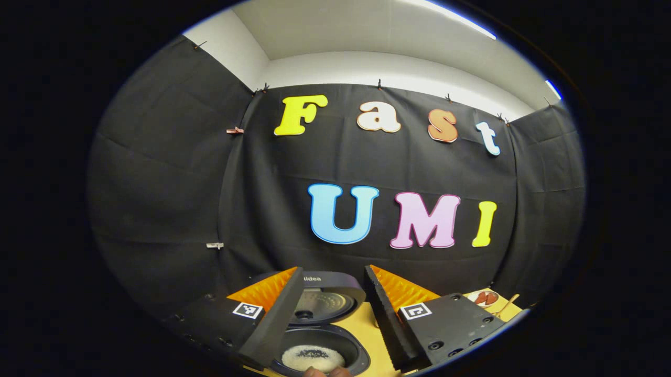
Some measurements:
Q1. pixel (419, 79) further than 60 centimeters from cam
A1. yes

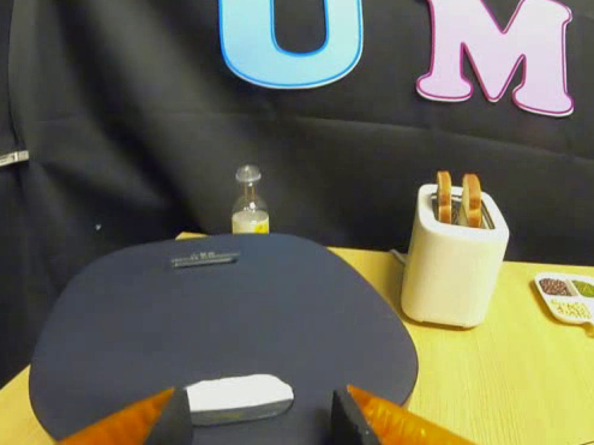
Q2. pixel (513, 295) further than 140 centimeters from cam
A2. no

